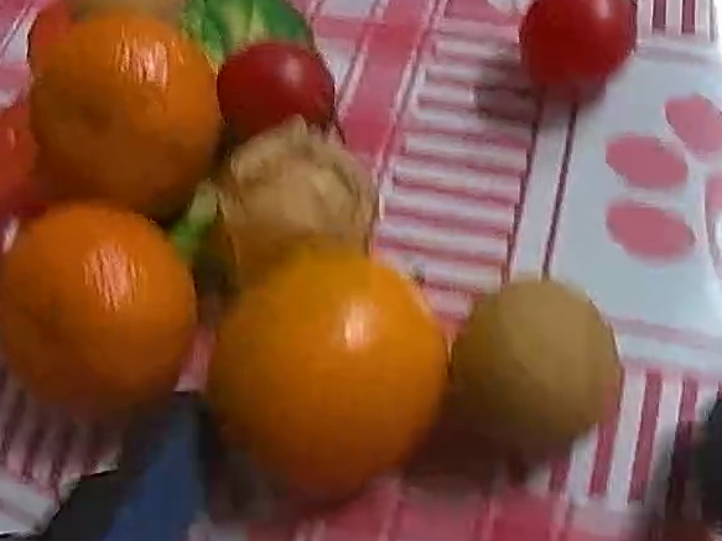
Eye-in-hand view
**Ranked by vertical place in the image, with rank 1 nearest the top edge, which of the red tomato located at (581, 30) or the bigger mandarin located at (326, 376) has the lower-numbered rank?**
The red tomato

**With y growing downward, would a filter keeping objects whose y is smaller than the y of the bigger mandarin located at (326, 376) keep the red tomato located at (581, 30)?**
Yes

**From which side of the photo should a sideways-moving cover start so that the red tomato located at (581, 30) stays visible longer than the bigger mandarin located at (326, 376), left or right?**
Left

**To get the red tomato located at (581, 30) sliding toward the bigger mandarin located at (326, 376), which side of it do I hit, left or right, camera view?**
Right

